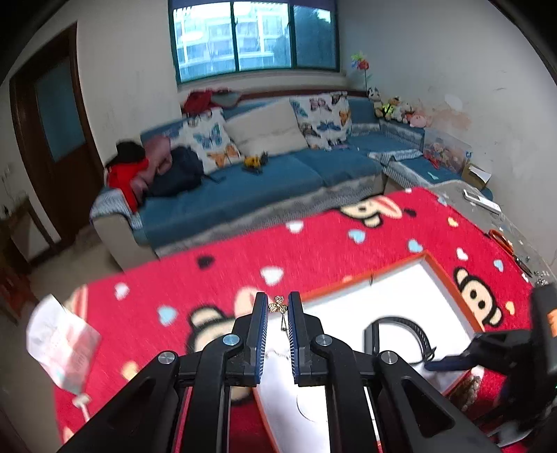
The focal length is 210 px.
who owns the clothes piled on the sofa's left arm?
I can't tell from the photo who owns those clothes.
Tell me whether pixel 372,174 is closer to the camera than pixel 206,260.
no
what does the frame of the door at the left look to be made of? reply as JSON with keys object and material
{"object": "door frame", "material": "wood"}
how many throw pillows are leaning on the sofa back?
There are three throw pillows.
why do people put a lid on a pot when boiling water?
The lid keeps heat and steam in, so the water boils faster.
